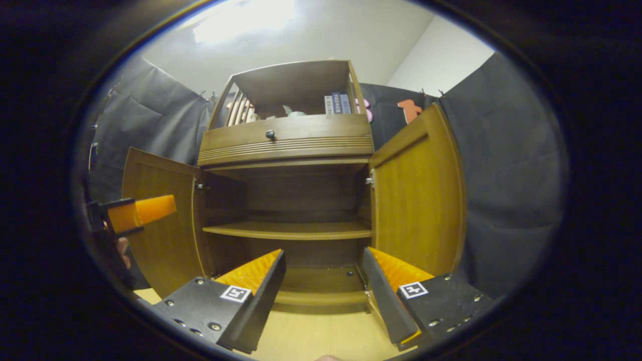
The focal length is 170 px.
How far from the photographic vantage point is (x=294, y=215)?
2.512ft

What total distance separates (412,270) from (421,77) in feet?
6.964

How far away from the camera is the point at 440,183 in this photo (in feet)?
0.533

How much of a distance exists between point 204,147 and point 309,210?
1.844 ft

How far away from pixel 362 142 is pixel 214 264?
0.714m

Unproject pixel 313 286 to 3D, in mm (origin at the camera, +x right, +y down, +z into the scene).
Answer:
(-36, 474, 535)

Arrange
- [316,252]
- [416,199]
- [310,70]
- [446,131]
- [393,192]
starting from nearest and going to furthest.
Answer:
[446,131] < [416,199] < [393,192] < [310,70] < [316,252]

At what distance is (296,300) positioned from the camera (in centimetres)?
42.4

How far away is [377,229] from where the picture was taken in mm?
386

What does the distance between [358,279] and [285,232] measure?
0.432m

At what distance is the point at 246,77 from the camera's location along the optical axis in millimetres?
575

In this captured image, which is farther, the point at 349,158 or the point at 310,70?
the point at 310,70

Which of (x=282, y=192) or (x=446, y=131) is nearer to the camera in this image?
(x=446, y=131)

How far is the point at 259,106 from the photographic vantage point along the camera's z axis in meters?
0.871

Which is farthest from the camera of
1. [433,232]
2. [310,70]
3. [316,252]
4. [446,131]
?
[316,252]

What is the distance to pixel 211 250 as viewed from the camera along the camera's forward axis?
0.446 meters

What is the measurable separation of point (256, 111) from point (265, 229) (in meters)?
0.824

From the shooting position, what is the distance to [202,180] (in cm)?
45.0

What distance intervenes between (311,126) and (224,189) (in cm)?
46.1

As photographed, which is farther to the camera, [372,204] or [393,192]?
[372,204]

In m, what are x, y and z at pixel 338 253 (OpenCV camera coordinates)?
(0.087, 0.409, 0.760)

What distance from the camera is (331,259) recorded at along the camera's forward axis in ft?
2.478

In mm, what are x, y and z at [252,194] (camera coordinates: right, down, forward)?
(-364, 58, 780)
